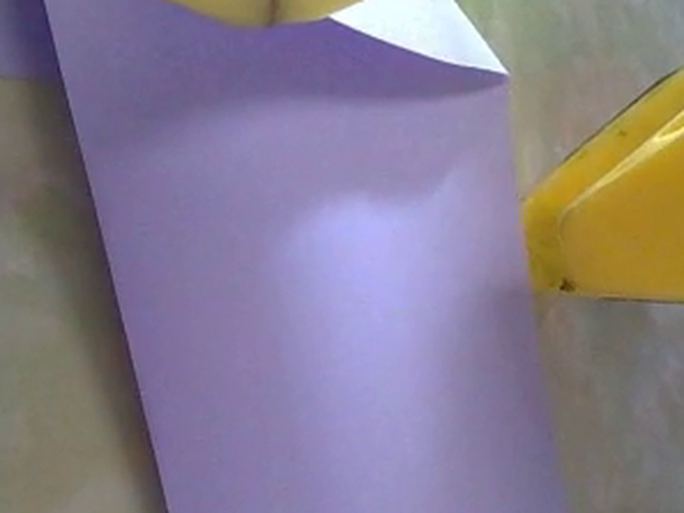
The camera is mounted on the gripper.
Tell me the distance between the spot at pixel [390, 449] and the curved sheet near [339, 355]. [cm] 1.9
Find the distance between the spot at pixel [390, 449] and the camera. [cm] 14.7
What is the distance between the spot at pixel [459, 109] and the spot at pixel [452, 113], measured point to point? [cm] 0.2
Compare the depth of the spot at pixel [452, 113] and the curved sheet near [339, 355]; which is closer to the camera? curved sheet near [339, 355]
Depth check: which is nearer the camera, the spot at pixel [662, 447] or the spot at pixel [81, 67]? spot at pixel [81, 67]
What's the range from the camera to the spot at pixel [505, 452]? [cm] 17.5
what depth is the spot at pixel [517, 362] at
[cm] 18.1
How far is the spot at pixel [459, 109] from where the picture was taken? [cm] 17.0
